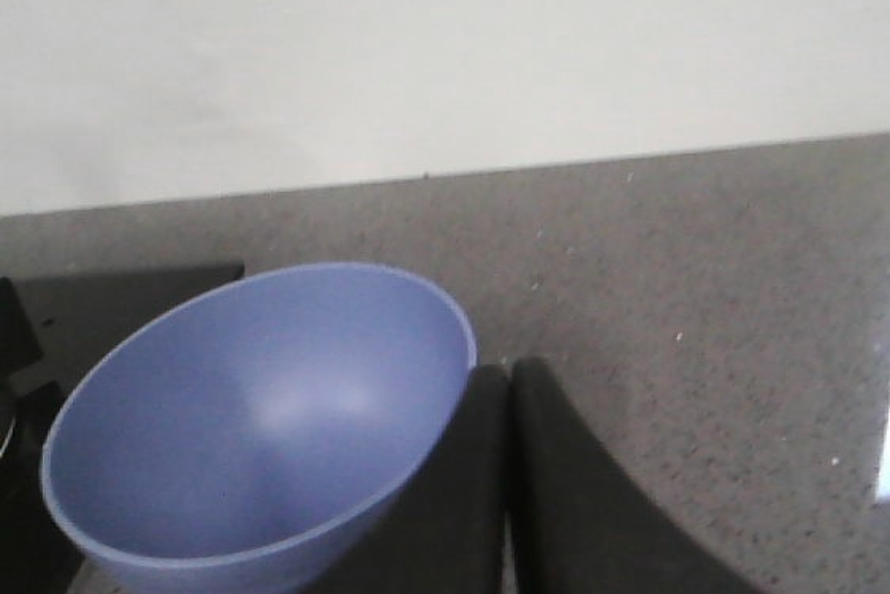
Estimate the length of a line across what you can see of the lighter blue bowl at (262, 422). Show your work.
Actual size ~ 15.0 cm
Edge pixels: (107, 570), (404, 273)
Apparent size = sqrt((404 - 107)**2 + (570 - 273)**2) = 420 px
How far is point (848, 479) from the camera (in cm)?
30.7
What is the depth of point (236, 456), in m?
0.329
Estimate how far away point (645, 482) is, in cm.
31.4
